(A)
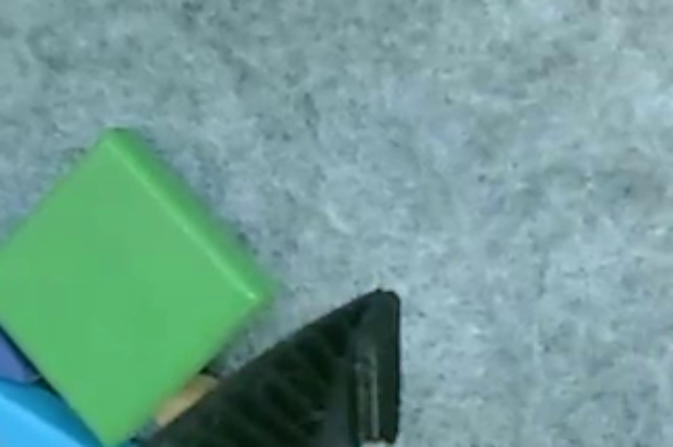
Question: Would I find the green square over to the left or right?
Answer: left

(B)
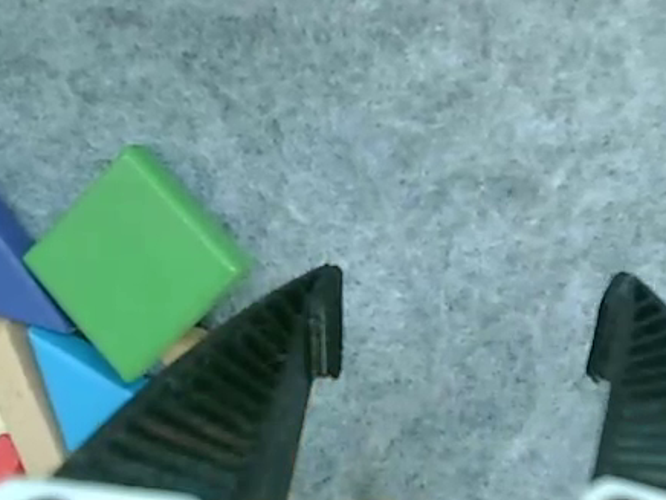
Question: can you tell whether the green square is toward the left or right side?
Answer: left

